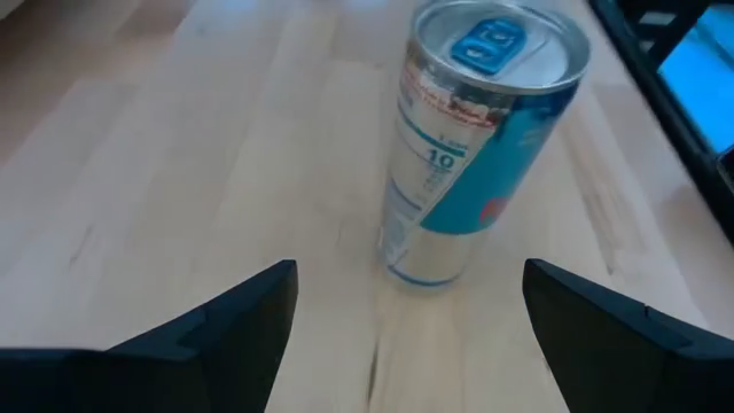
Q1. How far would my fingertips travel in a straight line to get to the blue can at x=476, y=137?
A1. ~0.048 m

